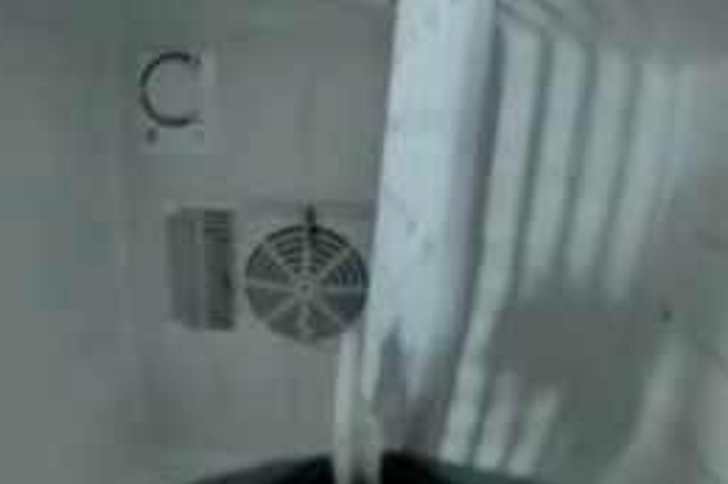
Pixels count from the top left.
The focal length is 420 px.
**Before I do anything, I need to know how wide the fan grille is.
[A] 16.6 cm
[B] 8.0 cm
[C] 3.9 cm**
B

